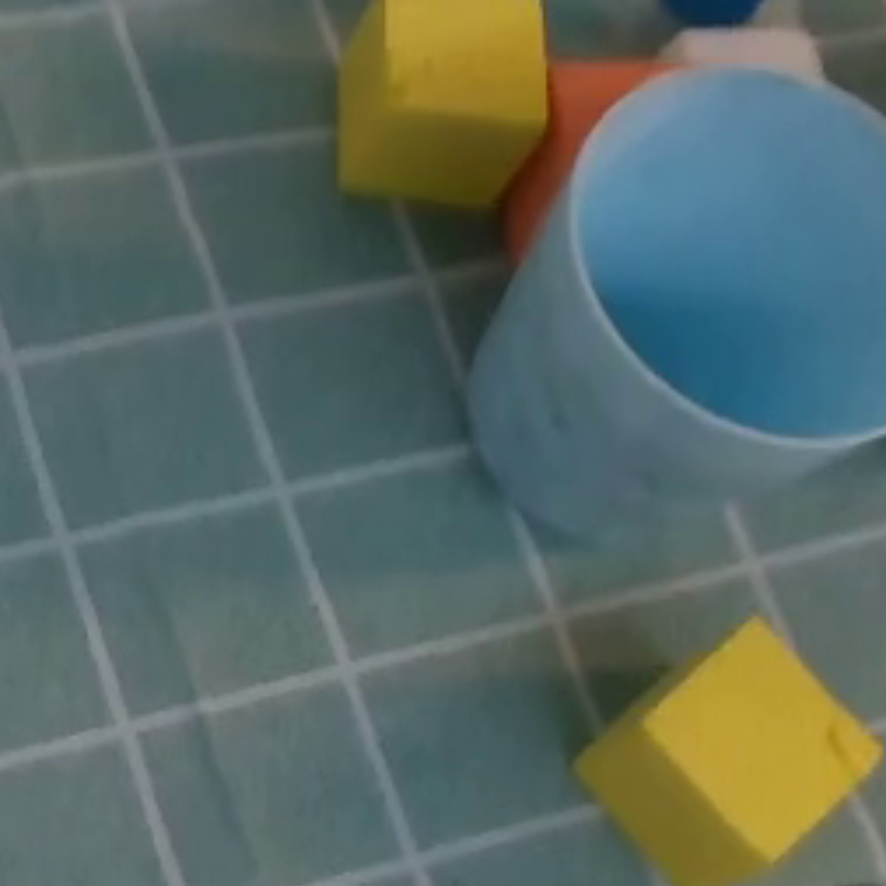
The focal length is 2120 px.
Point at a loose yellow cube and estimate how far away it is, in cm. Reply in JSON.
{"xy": [733, 751], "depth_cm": 39.5}
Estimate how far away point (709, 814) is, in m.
0.39
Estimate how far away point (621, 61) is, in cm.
44.9
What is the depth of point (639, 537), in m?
0.45
